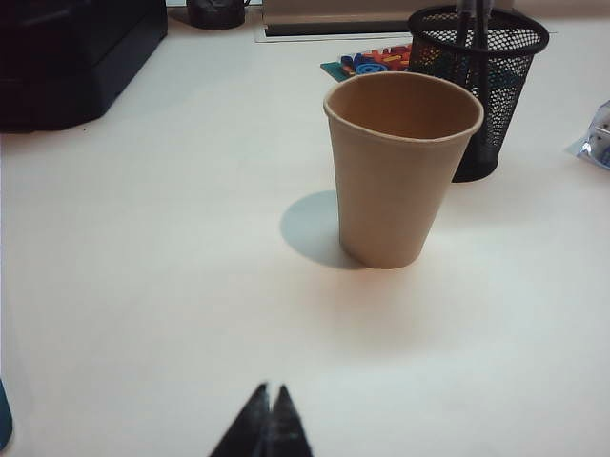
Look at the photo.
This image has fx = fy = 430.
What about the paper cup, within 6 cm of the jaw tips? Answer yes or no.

No.

